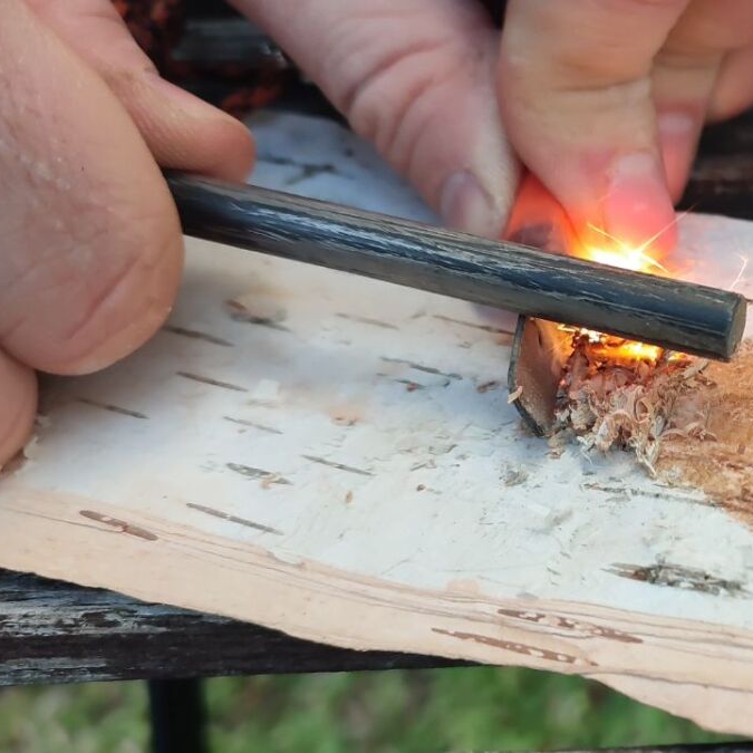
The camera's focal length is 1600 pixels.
The depth at the black metal rod at [463, 267] is 20.6 cm.
The black metal rod at [463, 267] is roughly 0.8 cm across.
